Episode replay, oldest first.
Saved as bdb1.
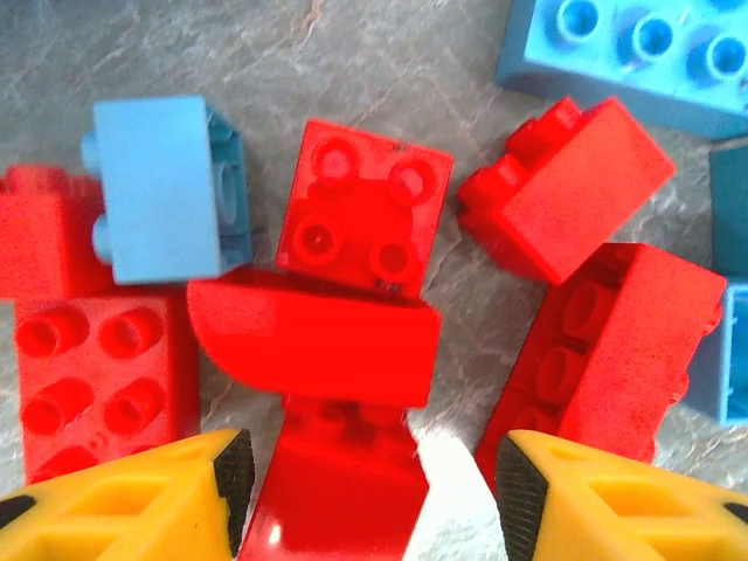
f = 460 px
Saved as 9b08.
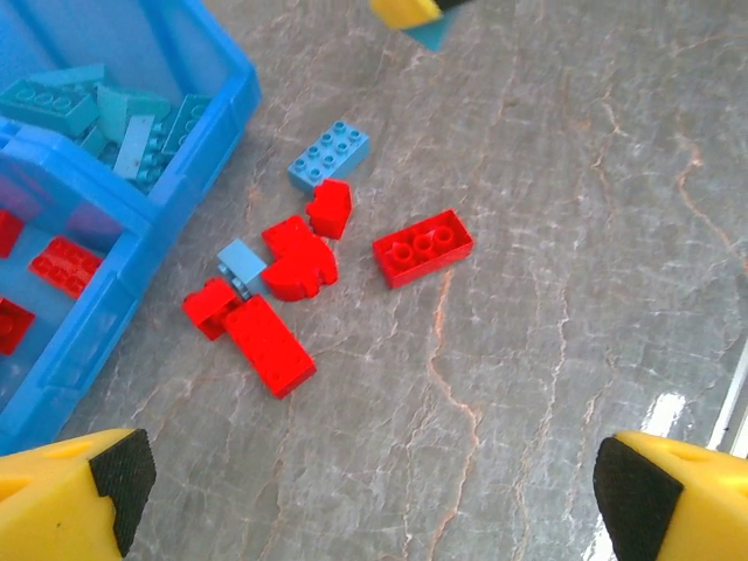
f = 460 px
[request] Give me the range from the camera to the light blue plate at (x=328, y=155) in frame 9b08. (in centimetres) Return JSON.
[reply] {"estimate_cm": 35.6}
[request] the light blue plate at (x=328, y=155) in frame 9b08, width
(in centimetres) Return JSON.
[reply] {"estimate_cm": 3.6}
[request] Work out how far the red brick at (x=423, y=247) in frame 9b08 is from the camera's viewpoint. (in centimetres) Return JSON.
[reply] {"estimate_cm": 32.4}
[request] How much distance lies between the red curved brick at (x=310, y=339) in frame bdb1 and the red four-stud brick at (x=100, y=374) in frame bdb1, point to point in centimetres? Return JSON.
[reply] {"estimate_cm": 4.7}
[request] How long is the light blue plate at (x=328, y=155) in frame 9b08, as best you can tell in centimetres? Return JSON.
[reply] {"estimate_cm": 6.8}
